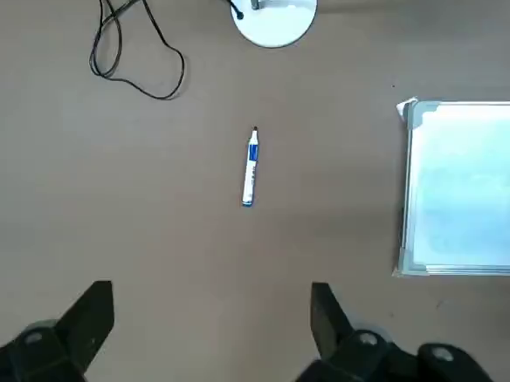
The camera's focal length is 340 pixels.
(1) State the lateral offset of the marker with respect to the gripper tips. Use m. Answer in JSON. Count right as positive.
Solution: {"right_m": 0.036}
(2) Based on the hand-eye camera, up or down to aim at the marker? Answer in JSON.
Solution: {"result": "up"}
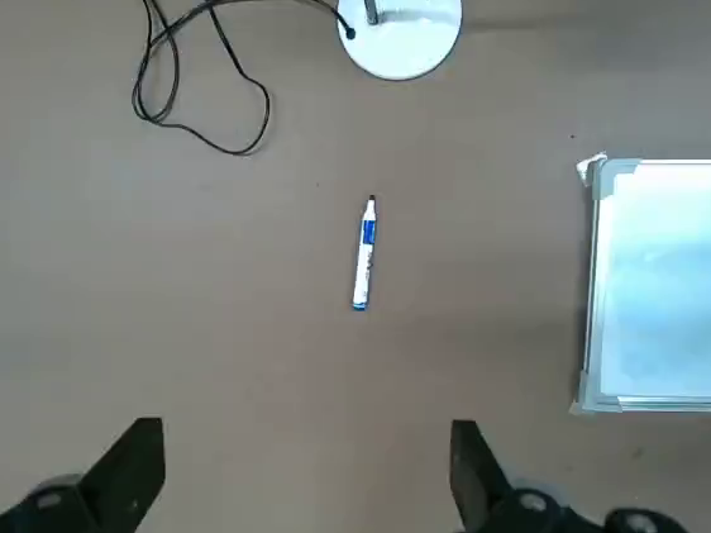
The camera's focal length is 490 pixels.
(3) State the lateral offset of the marker with respect to the gripper tips. Use m. Answer in JSON. Positive means right.
Solution: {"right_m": 0.039}
(4) Based on the hand-eye camera, up or down to aim at the marker? Answer in JSON.
Solution: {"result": "up"}
